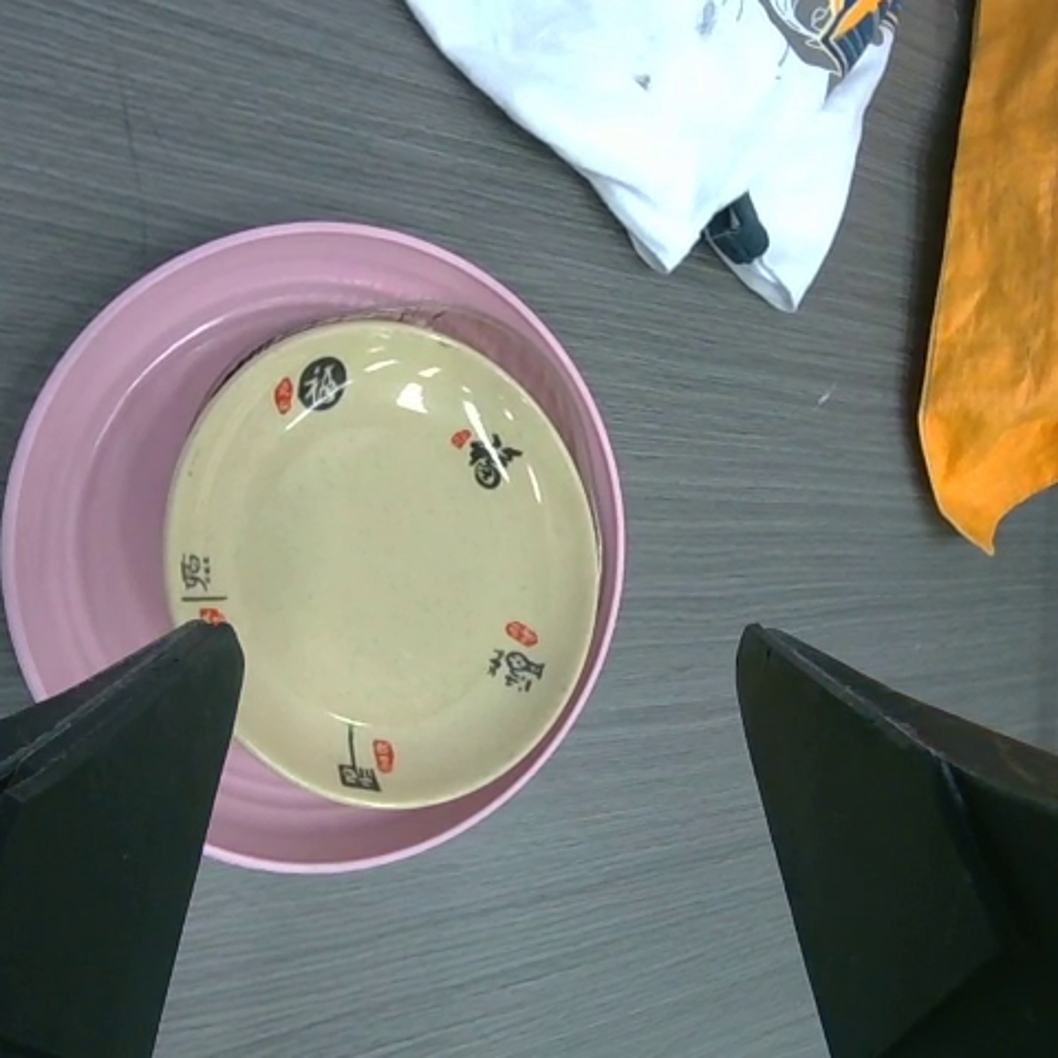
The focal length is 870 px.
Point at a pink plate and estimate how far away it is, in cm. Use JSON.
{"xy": [113, 417], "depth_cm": 24.3}
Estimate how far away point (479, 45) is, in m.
0.302
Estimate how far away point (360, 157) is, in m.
0.293
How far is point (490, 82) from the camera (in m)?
0.305
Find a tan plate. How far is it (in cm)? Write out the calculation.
Location: (382, 512)
Endpoints: (273, 345), (497, 777)
Apparent size = √((497 − 273)² + (777 − 345)²) = 487 px
Physical size ≈ 15.0 cm
Depth = focal length × physical size ÷ apparent size = 870 × 15.0 ÷ 487 = 26.8 cm
